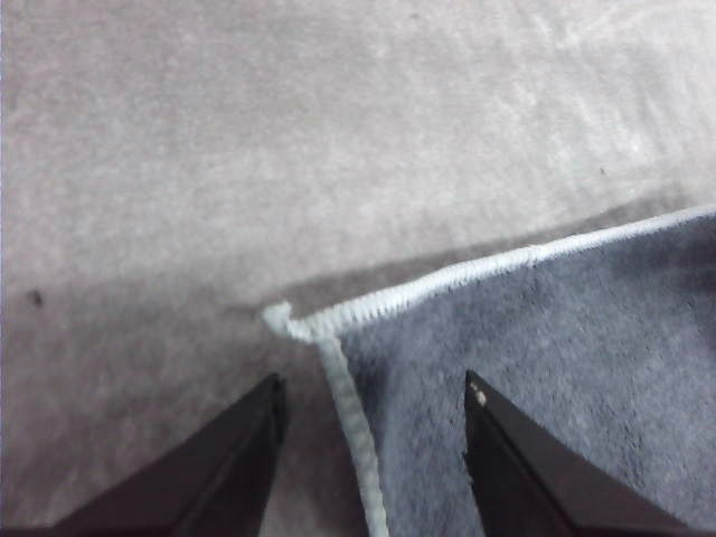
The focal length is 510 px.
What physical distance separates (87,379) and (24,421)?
0.01 meters

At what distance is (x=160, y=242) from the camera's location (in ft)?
0.40

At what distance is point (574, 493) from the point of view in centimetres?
7.6

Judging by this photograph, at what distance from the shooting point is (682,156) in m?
0.28

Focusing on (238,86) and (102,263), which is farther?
(238,86)

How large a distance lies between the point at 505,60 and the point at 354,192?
107 millimetres

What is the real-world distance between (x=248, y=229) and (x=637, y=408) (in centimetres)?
16.5

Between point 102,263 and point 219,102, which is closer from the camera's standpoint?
point 102,263

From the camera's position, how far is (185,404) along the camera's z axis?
0.376 feet

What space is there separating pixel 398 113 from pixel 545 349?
96mm

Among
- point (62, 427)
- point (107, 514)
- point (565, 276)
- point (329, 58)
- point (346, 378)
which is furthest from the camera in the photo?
point (565, 276)

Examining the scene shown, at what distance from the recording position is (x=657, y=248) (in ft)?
0.72

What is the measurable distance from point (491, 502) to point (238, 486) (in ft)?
0.16

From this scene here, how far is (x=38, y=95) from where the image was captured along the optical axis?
4.50 inches

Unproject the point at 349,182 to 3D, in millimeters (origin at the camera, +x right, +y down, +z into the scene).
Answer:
(-7, -26, 155)

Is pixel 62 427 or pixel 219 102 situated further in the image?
pixel 219 102

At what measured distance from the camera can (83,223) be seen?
113 millimetres

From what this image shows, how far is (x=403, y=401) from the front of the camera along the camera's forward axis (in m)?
0.14

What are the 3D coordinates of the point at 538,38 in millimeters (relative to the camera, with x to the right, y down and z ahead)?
(76, -105, 234)

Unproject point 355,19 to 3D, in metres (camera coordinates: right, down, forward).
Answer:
(-0.006, -0.085, 0.174)

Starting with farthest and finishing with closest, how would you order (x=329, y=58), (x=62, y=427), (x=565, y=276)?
(x=565, y=276), (x=329, y=58), (x=62, y=427)

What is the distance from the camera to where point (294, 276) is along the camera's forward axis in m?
0.14

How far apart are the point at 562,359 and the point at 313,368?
0.10m
